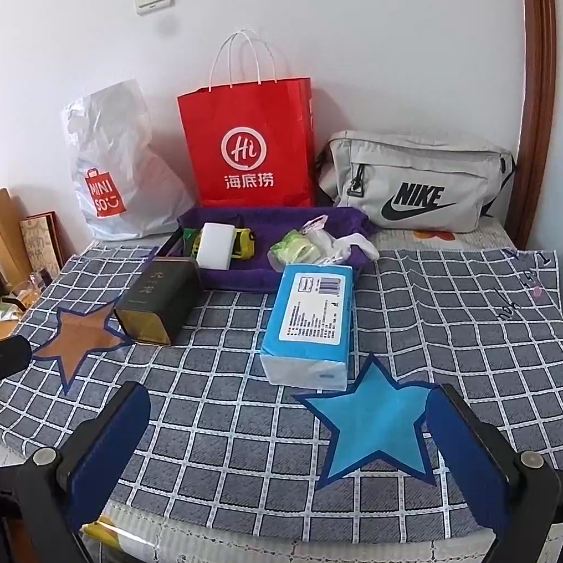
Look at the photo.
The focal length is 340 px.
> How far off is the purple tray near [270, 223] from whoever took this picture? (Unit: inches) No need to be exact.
26in
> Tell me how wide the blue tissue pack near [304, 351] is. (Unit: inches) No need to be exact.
4in
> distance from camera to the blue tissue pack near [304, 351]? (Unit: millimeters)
343mm
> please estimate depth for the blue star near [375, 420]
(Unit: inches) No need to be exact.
13in
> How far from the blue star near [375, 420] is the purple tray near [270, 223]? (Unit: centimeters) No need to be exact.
44cm
